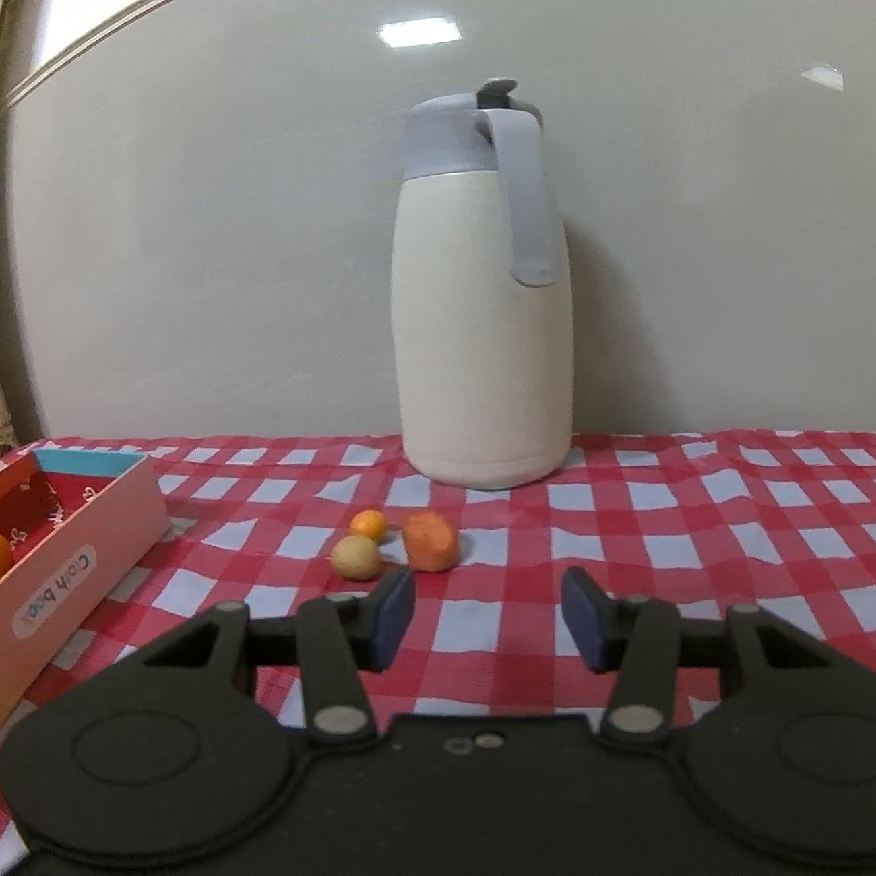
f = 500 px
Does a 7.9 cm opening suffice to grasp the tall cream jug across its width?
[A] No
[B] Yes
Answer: A
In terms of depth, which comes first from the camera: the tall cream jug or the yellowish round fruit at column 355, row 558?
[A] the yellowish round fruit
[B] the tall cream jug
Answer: A
